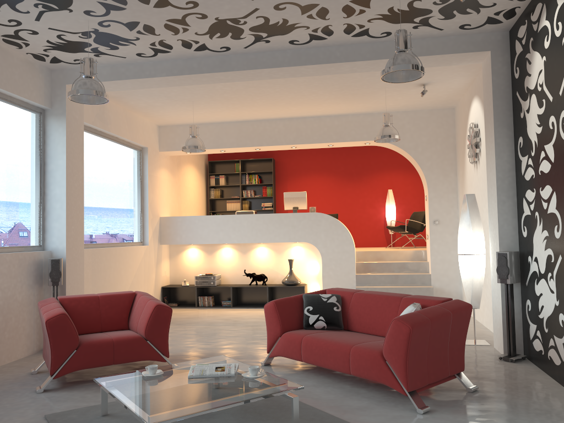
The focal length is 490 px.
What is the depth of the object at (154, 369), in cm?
370.2
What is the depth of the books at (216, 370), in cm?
373.1
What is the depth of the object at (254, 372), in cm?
361.0
